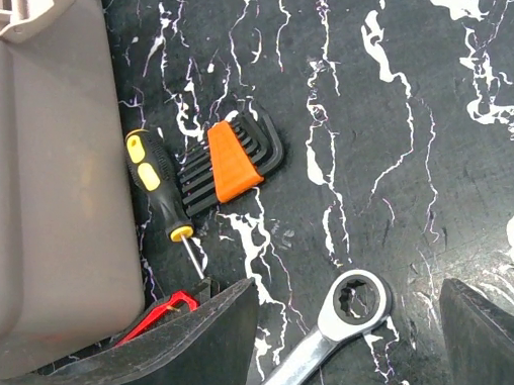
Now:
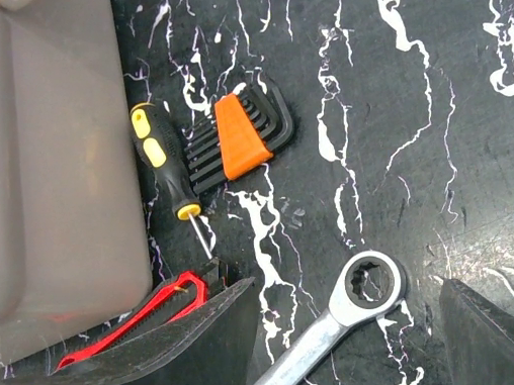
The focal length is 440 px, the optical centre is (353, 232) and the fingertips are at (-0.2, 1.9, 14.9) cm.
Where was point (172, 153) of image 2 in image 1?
[166, 177]
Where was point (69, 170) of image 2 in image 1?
[66, 193]
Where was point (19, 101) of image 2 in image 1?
[20, 128]
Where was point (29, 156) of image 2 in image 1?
[29, 179]
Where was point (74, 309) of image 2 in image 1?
[67, 329]
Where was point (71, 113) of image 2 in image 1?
[67, 138]
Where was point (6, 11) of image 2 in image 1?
[9, 44]
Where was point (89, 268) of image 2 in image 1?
[84, 288]
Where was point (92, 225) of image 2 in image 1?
[87, 247]
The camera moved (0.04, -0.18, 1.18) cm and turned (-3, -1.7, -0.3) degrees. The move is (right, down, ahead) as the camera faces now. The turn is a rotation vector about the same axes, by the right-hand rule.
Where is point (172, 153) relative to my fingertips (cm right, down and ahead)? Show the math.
Match in image 1: (166, 177)
Lens distortion: small
Without the rotation = (166, 177) rotated by (3, 1.7, 0.3) degrees = (180, 153)
Parallax in x = 180 - 172 = 8 px, too small to triangulate
Depth ~ 27.5 cm
Right of the camera = (x - centre x) * depth / focal length = (172 - 353) * 27.5 / 440 = -11.3 cm
Down from the camera = (y - centre y) * depth / focal length = (153 - 232) * 27.5 / 440 = -4.9 cm
Offset = (right, down, depth) - fingertips = (-11.3, -4.9, 27.5) - (-0.2, 1.9, 14.9) = (-11.1, -6.8, 12.6) cm
Between the fingers? no
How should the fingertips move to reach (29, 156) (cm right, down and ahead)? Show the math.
Match in image 1: (29, 179)
Lens distortion: small
Without the rotation = (29, 179) rotated by (3, 1.7, 0.3) degrees = (47, 155)
Parallax in x = 47 - 29 = 18 px
Pixels from centre = 47 - 353 = -306 px
Depth = (focal length * move right - pixels from centre * move ahead) / parallax = (440 * 0.04 - (-306) * 1.18) / 18 = (17.6 - (-361.08)) / 18 = 378.68 / 18 = 21.0 cm
Right of the camera ~ -15.6 cm
Down from the camera ~ -3.7 cm
Offset = (right, down, depth) - fingertips = (-15.6, -3.7, 21.0) - (-0.2, 1.9, 14.9) = (-15.4, -5.6, 6.1) cm
Between the fingers? no
